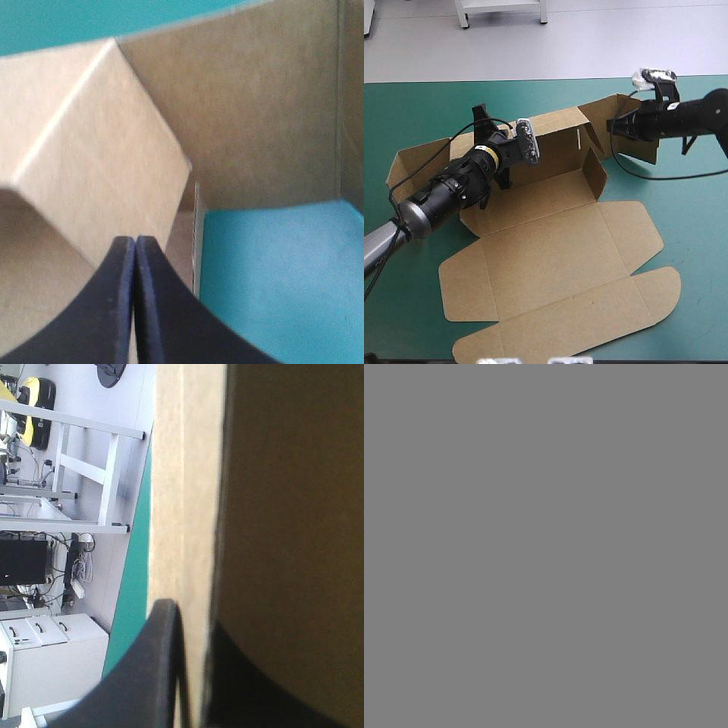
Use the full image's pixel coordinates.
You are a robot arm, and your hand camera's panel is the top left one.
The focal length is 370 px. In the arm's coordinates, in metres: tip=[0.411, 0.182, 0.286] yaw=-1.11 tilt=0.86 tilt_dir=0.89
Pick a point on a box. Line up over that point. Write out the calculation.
Box: at (86, 151)
Where the gripper would land: (243, 300)
Error right in the picture ≈ -0.041 m
Error up in the picture ≈ 0.061 m
Picture right, in the arm's axes = (cos(yaw), sin(yaw)) = (cos(-1.11), sin(-1.11)) = (0.445, -0.896)
Picture up, in the arm's axes = (-sin(yaw), cos(yaw)) = (0.896, 0.445)
Move = error right * picture right + error up * picture up = -0.041 * (0.445, -0.896) + 0.061 * (0.896, 0.445) = (0.036, 0.064) m
Goal = tip + move = (0.411, 0.182) + (0.036, 0.064) = (0.447, 0.246) m
Length of the move = sqrt(0.036^2 + 0.064^2) = 0.073 m
Already lined up (within 0.02 m)? 0.073 >= 0.02, so no
